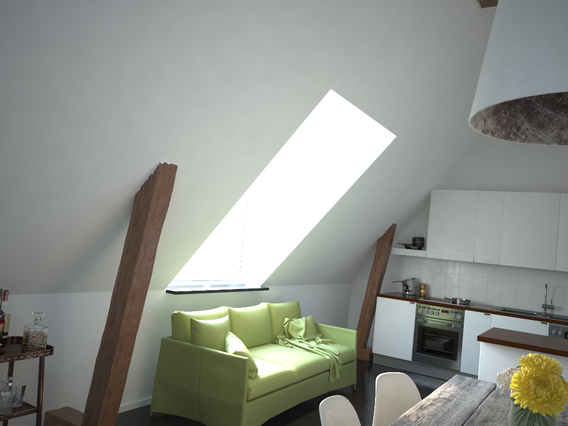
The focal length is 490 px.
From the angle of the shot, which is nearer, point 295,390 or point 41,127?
point 41,127

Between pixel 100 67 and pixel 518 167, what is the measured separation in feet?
18.7

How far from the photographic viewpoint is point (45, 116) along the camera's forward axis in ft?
7.63

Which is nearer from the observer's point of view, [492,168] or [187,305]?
[187,305]

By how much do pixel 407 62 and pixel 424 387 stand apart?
3.60 metres

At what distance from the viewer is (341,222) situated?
216 inches

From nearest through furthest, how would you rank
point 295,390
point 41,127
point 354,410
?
point 354,410
point 41,127
point 295,390

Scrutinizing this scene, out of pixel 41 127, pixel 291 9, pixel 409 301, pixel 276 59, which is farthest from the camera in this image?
pixel 409 301

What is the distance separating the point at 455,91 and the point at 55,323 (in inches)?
160

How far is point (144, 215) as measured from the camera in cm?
304

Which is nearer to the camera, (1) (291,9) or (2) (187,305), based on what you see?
(1) (291,9)

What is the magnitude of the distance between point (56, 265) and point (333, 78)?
2232 mm

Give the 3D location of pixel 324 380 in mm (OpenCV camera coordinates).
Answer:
(374, 1562, 4578)

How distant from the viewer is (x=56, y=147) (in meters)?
2.49

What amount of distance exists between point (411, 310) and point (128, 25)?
5.06m

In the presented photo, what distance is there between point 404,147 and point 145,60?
3.25m

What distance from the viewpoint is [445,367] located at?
594 centimetres

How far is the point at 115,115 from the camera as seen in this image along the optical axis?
256cm

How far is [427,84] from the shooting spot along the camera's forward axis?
172 inches

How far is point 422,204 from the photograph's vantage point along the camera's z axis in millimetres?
6811

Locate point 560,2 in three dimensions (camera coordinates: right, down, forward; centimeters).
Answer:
(82, -63, 146)

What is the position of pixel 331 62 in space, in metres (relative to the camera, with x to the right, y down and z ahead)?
(0.33, -1.02, 3.33)

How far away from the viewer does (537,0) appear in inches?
59.9
